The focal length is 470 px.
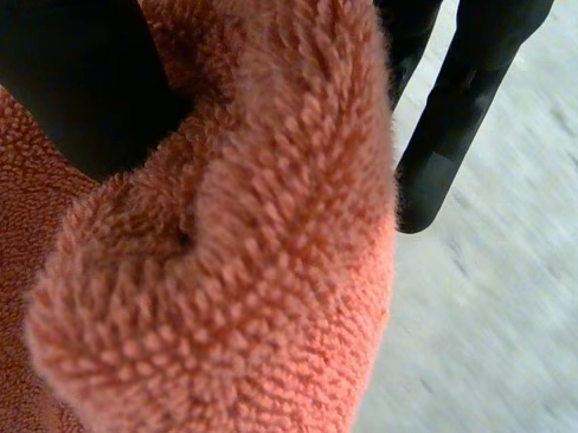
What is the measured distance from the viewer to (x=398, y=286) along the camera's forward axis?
0.543 m

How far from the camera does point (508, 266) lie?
0.569 metres

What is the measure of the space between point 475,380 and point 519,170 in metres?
0.263

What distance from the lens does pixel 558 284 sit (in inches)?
22.66

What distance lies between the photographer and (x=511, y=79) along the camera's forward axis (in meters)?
0.621

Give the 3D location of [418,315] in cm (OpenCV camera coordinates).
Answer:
(14.7, 11.3, 53.9)

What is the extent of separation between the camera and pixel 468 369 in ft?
1.759

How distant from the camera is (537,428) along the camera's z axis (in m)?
0.535

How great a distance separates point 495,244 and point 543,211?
8.0 centimetres

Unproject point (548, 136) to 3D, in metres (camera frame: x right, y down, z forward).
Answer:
(0.334, -0.103, 0.614)

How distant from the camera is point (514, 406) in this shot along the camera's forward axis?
0.536m

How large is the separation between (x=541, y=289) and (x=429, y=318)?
0.149 metres

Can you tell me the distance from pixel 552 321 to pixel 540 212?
13.2cm

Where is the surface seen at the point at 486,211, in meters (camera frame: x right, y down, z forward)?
(0.239, -0.006, 0.579)

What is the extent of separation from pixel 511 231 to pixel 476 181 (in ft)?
0.239

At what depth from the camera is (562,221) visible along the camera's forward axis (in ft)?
1.947

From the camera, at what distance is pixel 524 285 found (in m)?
0.568

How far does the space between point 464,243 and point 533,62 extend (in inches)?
10.72
